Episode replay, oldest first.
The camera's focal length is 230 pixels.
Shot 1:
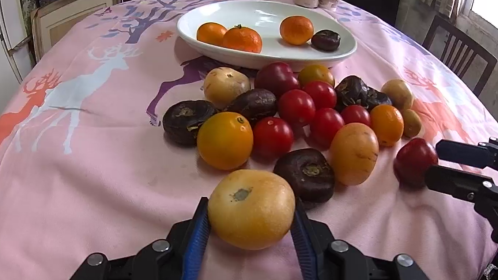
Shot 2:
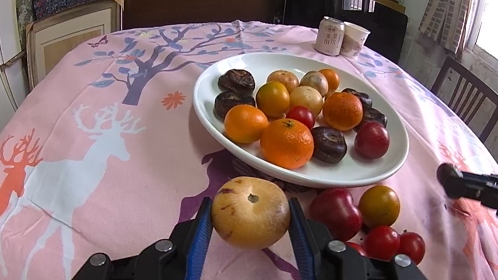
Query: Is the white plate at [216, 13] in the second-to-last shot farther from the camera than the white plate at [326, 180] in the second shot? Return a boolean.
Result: True
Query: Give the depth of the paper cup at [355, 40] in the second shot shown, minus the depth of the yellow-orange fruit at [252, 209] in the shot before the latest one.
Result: 0.370 metres
